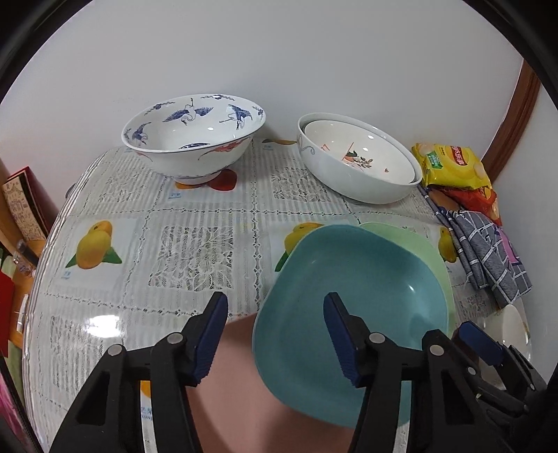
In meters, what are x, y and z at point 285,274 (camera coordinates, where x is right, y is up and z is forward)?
(0.007, -0.021, 0.141)

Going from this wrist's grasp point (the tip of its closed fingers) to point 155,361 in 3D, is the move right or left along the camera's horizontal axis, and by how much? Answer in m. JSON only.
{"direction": "left", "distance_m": 0.041}

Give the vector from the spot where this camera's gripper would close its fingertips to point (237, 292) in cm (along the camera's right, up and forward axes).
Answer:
(-3.3, -0.8, 4.9)

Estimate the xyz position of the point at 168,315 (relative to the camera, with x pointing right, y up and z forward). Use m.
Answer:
(-0.090, -0.062, 0.158)

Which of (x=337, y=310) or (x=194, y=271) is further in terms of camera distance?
(x=194, y=271)

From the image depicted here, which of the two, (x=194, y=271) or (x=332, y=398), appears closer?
(x=332, y=398)

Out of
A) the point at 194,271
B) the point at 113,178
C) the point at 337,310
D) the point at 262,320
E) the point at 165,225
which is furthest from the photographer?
the point at 113,178

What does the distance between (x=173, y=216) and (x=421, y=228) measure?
1.069 feet

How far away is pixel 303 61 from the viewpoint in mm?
238

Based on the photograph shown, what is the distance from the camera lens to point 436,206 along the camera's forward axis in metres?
0.310

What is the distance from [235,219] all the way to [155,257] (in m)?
0.094

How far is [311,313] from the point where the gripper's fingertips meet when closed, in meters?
0.034

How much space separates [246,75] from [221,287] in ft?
0.991

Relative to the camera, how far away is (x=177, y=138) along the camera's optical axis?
0.268 meters

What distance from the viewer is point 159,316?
156 millimetres

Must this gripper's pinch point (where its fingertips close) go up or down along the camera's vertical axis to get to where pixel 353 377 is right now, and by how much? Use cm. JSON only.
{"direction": "down", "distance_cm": 1.7}

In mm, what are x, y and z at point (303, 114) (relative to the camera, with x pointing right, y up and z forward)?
(47, 219, 319)

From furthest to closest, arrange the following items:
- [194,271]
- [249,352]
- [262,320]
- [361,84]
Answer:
1. [361,84]
2. [194,271]
3. [249,352]
4. [262,320]

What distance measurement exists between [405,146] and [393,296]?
0.382 m

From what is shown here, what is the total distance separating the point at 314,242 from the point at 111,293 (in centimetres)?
19.1

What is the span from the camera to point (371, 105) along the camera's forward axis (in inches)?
11.99

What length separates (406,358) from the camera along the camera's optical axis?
0.202 ft

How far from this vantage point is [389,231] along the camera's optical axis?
0.218m

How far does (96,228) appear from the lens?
0.191 meters

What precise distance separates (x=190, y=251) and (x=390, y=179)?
0.304 metres

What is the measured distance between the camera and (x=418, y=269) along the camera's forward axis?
6.08 inches

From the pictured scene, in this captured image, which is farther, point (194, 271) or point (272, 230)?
point (272, 230)
